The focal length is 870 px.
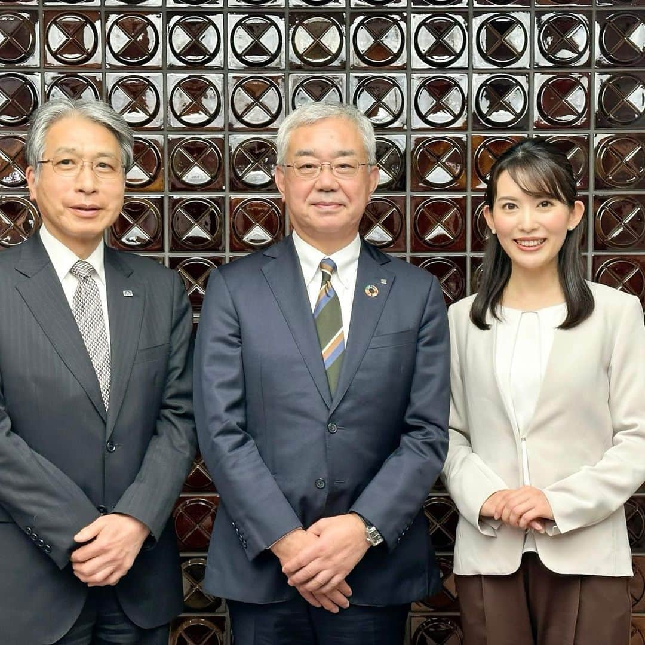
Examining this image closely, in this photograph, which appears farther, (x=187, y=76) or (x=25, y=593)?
(x=187, y=76)

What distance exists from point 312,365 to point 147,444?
1.55 feet

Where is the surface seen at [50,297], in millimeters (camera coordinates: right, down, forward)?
(-674, -61, 2158)

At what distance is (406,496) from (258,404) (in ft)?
1.43

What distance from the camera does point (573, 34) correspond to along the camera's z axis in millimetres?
2965

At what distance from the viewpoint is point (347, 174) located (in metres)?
2.28

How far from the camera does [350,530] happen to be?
2.09m

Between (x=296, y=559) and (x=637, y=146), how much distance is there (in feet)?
6.14

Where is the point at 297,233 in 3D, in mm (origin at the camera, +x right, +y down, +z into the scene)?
(-68, -242, 2375)

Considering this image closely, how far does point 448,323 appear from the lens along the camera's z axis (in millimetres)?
2352

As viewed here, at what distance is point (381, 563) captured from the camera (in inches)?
87.2

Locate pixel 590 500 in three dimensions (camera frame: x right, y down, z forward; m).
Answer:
(0.66, 0.44, 2.15)

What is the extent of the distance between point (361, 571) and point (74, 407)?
83 centimetres

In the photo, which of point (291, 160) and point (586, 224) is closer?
point (291, 160)

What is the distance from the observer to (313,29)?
116 inches

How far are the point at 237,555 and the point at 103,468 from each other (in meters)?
0.40

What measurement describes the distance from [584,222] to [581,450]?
98 cm

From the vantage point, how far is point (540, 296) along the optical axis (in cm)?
232

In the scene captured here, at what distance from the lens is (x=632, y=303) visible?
7.43 feet

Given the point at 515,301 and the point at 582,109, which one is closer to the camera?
the point at 515,301

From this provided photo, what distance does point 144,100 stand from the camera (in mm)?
2967
